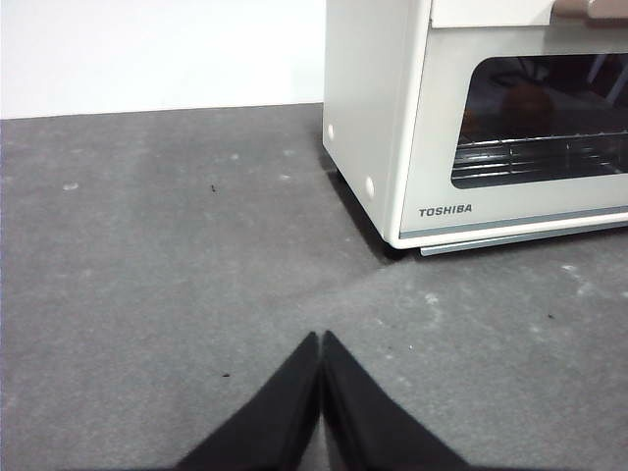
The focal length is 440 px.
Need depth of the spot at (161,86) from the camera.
About 0.661 m from the camera.
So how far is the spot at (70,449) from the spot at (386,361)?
0.176 m
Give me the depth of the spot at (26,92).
0.625 m or so.
